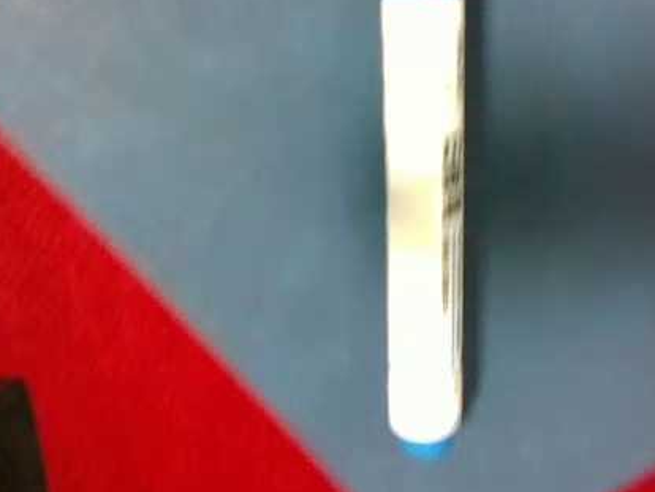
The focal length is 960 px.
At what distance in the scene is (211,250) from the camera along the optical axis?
0.722 ft

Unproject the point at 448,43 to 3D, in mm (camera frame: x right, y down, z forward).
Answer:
(23, -39, 183)

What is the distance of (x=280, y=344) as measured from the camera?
0.230m

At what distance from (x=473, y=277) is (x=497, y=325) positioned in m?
0.014

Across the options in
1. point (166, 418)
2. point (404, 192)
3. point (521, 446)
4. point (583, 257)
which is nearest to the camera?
point (404, 192)

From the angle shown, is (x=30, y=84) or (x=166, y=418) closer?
(x=30, y=84)

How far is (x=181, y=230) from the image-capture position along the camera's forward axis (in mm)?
218

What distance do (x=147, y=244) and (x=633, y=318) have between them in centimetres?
11.4

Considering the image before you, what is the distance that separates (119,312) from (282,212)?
59mm

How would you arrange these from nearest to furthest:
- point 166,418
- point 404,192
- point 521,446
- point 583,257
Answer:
point 404,192
point 583,257
point 521,446
point 166,418

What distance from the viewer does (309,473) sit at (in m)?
0.268

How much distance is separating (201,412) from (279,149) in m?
0.086

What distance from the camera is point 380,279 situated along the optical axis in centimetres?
22.1

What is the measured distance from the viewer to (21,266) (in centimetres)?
24.4

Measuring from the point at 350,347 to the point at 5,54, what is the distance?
0.326ft

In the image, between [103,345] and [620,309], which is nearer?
[620,309]

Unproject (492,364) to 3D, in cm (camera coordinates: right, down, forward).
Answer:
(4.0, 2.9, 23.1)

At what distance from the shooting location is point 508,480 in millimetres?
246

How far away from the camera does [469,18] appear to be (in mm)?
196

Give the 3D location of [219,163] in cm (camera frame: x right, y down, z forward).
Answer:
(-2.3, -1.8, 21.0)

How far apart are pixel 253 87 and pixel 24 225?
7.4 cm

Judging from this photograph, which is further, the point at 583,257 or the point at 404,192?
the point at 583,257

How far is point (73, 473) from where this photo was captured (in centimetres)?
27.2
